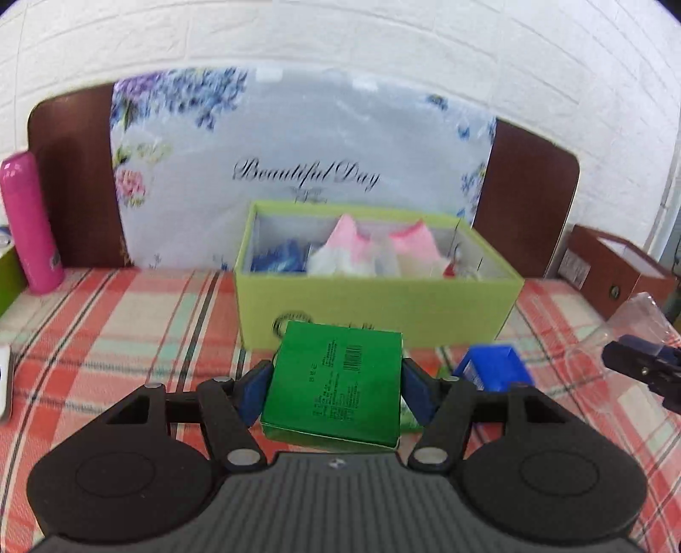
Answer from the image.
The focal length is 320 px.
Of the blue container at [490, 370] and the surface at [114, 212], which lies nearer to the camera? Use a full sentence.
Of the blue container at [490, 370] and the surface at [114, 212], the camera is closer to the blue container at [490, 370].
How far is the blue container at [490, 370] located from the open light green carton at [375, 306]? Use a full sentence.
The actual distance between the blue container at [490, 370] and the open light green carton at [375, 306] is close to 11.3 cm.
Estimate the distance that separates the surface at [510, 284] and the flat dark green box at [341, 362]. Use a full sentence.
Measured point to point, the surface at [510, 284] and the flat dark green box at [341, 362] are 22.8 cm apart.
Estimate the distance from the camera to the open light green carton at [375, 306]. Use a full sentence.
The open light green carton at [375, 306] has a depth from the camera of 27.3 cm.
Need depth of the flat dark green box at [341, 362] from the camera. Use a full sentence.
The z-distance from the camera to the flat dark green box at [341, 362] is 13.6 cm.
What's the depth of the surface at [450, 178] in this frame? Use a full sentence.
Seen from the camera, the surface at [450, 178] lies at a depth of 38.1 cm.
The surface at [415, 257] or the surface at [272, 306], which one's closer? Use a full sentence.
Depth-wise, of the surface at [272, 306] and the surface at [415, 257], the nearer is the surface at [272, 306].
